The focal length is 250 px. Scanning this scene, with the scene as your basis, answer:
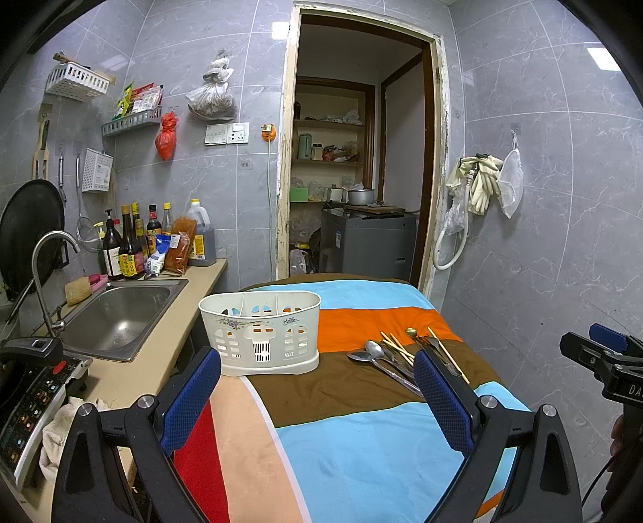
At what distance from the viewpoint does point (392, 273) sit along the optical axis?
1.549 meters

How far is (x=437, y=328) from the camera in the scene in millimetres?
543

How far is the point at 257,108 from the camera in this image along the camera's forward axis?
0.759 m

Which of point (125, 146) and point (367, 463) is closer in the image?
point (367, 463)

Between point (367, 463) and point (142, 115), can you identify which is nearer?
point (367, 463)

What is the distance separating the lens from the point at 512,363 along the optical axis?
70.4cm

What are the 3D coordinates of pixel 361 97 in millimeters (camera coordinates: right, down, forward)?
(412, -1739, 1862)

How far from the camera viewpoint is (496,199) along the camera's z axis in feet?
2.549

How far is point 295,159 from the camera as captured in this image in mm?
2014

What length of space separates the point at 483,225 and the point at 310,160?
1615 mm

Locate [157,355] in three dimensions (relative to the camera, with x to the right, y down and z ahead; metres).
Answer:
(-0.309, 0.145, 0.390)

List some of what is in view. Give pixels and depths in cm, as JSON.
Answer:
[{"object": "white plastic utensil caddy", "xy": [260, 332], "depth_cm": 34.5}, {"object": "steel sink", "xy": [117, 314], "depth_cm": 64.4}]

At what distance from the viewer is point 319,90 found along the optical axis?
71.03 inches

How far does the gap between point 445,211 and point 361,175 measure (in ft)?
4.323

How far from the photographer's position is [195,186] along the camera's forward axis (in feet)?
2.728

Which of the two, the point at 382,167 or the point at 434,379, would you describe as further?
the point at 382,167

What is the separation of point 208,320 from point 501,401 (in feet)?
1.652

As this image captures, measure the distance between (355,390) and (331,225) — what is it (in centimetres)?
136.0
